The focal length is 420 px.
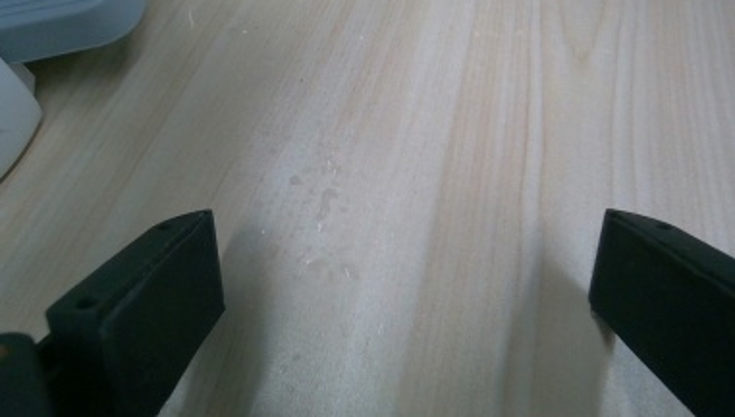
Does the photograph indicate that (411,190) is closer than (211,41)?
Yes

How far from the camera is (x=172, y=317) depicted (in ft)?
0.233

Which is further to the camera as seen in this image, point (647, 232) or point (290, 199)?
point (290, 199)

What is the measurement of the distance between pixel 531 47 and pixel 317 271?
0.105m

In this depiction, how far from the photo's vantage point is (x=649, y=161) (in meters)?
0.122

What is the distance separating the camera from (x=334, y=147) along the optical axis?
0.123m

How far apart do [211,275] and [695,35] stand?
0.580 feet

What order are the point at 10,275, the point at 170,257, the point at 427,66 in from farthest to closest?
the point at 427,66, the point at 10,275, the point at 170,257

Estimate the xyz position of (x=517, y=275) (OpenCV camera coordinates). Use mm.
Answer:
(38, 17, 106)

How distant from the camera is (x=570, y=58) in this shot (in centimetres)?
14.0

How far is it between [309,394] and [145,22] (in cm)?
13.6

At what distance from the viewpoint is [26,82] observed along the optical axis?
12.0 centimetres

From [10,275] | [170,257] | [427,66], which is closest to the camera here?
[170,257]

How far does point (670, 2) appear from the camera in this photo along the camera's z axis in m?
0.154

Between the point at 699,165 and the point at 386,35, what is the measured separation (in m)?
0.104

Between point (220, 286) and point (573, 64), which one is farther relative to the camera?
point (573, 64)

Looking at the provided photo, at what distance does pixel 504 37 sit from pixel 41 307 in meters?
0.157

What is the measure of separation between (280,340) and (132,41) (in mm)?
114

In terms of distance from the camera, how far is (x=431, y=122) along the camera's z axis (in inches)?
5.00

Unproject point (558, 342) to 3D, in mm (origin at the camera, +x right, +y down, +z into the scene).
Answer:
(45, 32, 99)

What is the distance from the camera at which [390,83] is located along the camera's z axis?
0.134 metres

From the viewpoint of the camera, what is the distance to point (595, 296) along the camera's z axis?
0.100 metres

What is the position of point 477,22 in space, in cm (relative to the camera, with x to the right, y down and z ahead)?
(3.9, -6.6, 14.7)
